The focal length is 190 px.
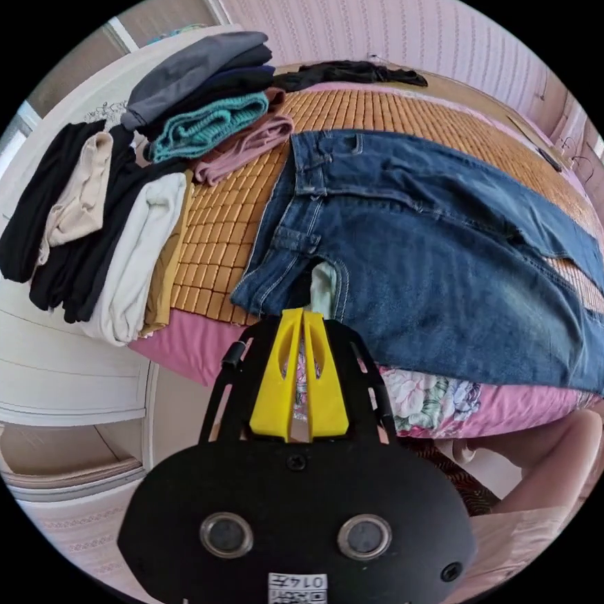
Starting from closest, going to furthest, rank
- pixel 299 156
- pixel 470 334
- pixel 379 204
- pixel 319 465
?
1. pixel 319 465
2. pixel 470 334
3. pixel 379 204
4. pixel 299 156

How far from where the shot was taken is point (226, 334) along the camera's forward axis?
269 millimetres

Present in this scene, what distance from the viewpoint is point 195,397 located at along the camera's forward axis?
0.820 metres

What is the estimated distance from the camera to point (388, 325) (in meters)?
0.211

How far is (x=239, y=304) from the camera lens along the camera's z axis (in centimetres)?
26.5

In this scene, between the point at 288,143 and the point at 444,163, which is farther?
the point at 288,143

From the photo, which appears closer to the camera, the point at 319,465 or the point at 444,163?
the point at 319,465

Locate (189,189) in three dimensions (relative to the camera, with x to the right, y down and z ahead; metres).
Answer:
(-0.243, -0.245, 0.341)

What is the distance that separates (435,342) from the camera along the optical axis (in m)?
0.195

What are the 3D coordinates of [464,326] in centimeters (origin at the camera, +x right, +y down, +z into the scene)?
(20.3, 2.9, 19.0)

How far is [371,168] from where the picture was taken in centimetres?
26.7

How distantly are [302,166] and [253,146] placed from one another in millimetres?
190

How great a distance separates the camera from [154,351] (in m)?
0.305

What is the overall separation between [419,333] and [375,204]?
0.187m

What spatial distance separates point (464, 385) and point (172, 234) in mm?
541

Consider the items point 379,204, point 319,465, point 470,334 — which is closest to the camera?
point 319,465

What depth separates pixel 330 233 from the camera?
0.252 metres

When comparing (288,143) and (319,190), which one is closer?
(319,190)

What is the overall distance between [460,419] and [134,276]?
19.62 inches

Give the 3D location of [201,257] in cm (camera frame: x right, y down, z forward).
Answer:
(-18.0, -8.1, 31.8)

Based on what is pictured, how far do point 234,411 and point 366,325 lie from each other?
0.604ft

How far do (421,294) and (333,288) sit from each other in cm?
11.0

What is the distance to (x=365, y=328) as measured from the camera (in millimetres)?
217
